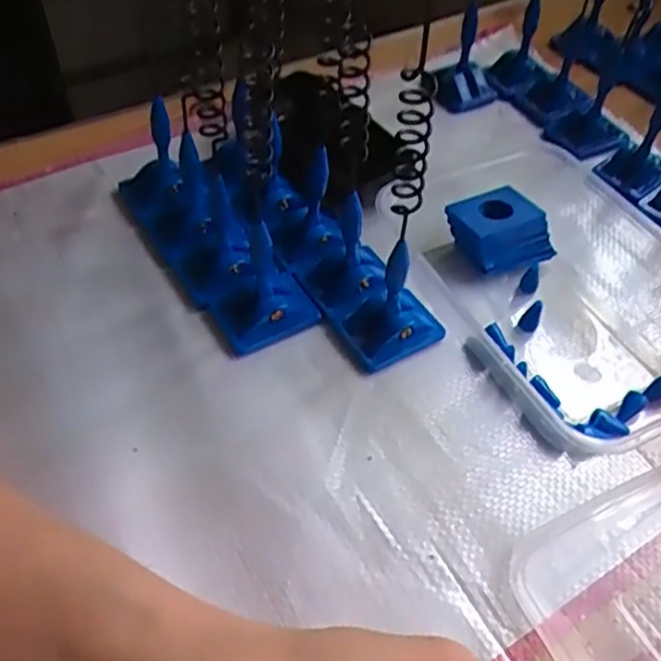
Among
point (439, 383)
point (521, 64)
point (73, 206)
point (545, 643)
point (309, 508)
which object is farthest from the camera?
point (521, 64)

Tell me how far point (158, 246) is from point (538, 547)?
23.5 centimetres

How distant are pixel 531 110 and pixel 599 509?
299 millimetres

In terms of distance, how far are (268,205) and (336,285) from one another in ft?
0.213

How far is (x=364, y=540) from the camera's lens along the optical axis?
0.860ft

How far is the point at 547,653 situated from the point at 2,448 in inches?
8.67

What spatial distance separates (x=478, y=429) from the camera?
0.981ft

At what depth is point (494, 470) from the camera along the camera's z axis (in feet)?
0.934

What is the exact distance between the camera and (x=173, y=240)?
1.196 feet

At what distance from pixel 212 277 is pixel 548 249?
175 mm

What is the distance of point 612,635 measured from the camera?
243mm

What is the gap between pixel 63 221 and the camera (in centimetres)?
36.8

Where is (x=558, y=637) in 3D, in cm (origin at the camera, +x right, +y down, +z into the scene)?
(8.0, 10.8, 24.3)

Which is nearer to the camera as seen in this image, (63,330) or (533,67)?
(63,330)

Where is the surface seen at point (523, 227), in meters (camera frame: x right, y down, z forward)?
(0.100, -0.053, 0.357)

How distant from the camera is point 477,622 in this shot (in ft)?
0.804

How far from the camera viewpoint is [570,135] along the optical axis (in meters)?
0.439

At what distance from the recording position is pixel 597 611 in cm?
24.8

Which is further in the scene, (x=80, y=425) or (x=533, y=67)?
(x=533, y=67)

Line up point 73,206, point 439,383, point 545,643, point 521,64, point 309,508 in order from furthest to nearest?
point 521,64 → point 73,206 → point 439,383 → point 309,508 → point 545,643

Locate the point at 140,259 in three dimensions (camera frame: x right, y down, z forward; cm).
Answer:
(-9.8, -3.6, 35.4)

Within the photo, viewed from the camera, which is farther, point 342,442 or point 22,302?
point 22,302

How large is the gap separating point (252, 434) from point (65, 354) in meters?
0.094
